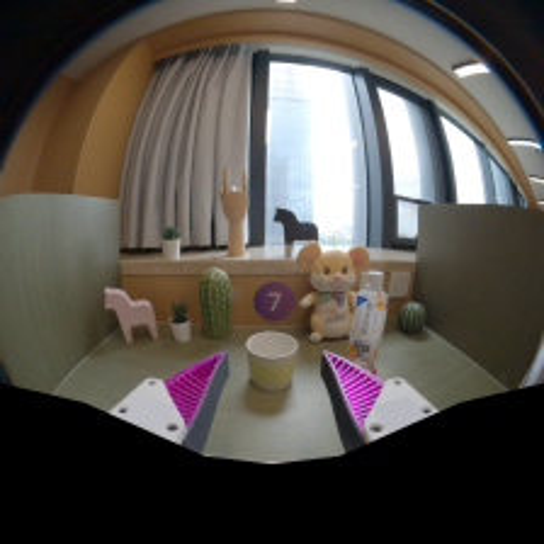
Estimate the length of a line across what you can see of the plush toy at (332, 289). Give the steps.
True span ≈ 21.9 cm
Edge pixels: (332, 251), (332, 336)
Span in the image = 336 - 251 = 85 px
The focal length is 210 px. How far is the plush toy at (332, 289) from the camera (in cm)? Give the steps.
Depth = focal length * true span / span in the image = 210 * 21.9 / 85 = 54.1 cm
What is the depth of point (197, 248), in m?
0.882
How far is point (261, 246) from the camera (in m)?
1.040
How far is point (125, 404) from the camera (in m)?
0.062
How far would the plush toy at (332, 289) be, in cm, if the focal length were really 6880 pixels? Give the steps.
Depth = focal length * true span / span in the image = 6880 * 21.9 / 85 = 1772.6 cm
